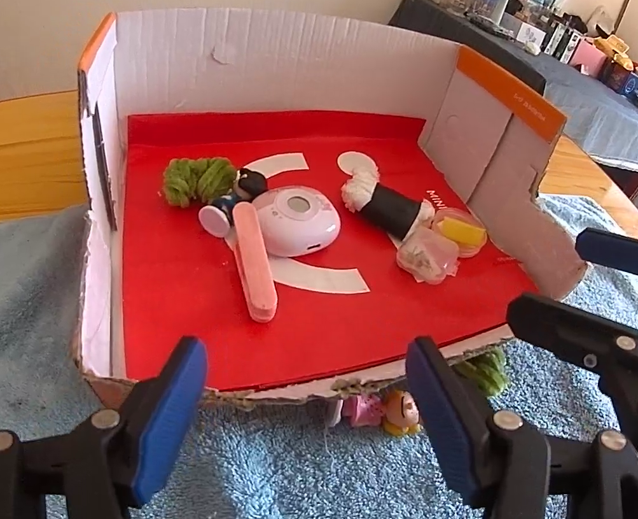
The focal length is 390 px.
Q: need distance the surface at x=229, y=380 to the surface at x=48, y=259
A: approximately 12.4 cm
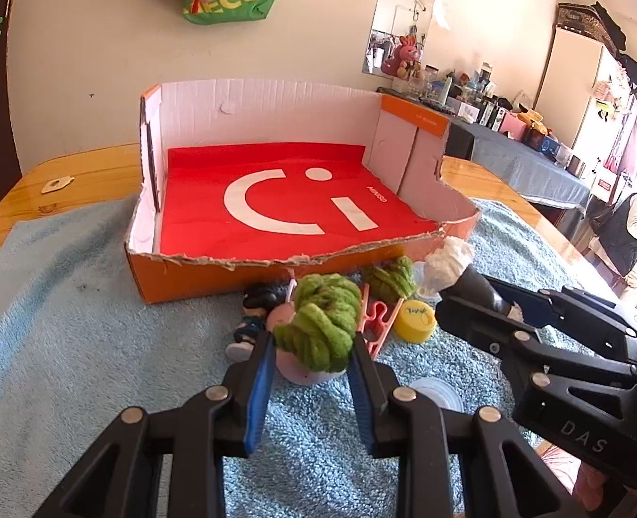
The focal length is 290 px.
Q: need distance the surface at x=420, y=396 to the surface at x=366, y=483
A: approximately 8.2 cm
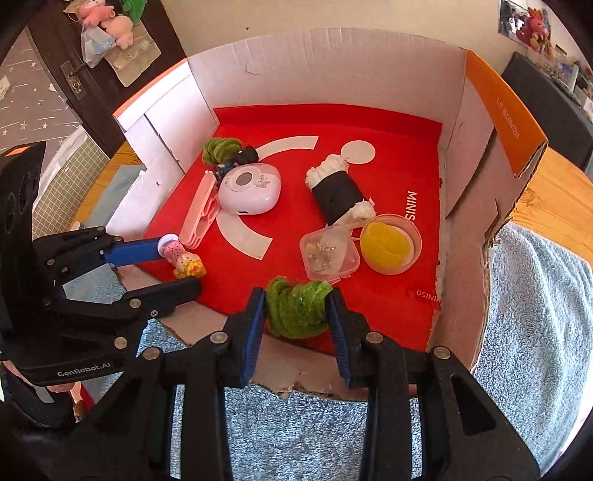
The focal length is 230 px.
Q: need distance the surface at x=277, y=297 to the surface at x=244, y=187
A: approximately 9.3 cm
